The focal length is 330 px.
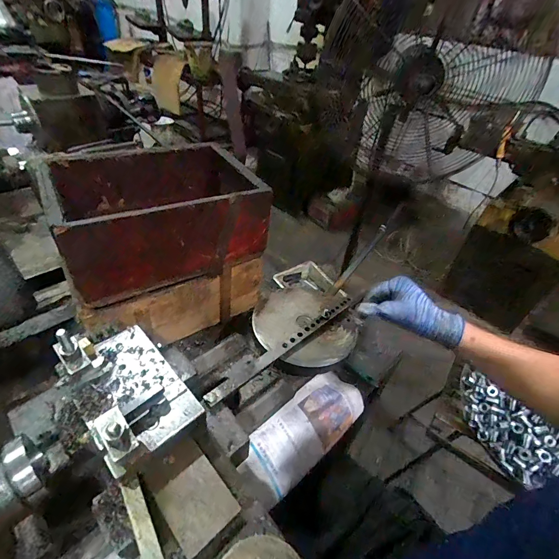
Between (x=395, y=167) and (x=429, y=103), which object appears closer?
(x=429, y=103)

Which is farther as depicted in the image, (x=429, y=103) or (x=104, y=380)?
(x=429, y=103)

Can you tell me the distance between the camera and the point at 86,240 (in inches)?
18.46

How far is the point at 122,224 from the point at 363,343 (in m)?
0.553

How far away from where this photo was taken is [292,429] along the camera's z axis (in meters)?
0.571

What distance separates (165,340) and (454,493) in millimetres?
1061

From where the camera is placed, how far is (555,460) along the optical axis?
60.9 centimetres

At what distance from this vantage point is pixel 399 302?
1.471ft

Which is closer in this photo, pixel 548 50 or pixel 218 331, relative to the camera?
pixel 218 331

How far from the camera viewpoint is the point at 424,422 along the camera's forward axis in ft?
4.120

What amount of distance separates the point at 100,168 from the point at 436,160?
6.113ft

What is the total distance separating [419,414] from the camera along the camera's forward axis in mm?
1252

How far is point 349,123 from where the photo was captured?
1.333 meters

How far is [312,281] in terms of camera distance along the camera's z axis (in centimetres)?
90.7

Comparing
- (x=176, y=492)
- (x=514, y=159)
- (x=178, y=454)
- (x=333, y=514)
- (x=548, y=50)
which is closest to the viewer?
(x=176, y=492)

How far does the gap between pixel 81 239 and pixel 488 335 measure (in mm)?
567

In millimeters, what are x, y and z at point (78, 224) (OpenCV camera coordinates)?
(-275, -75, 451)

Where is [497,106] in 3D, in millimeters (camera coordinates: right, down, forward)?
(905, -718, 1375)

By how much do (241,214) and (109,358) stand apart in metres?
0.319

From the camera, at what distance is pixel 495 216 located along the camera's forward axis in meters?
1.755

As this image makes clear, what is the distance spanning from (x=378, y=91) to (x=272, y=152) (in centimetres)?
134.4

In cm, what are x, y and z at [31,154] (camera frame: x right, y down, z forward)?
(-83.6, -42.1, 111.3)

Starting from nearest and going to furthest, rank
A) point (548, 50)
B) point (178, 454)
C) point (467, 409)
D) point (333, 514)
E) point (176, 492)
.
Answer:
point (176, 492) → point (178, 454) → point (333, 514) → point (467, 409) → point (548, 50)
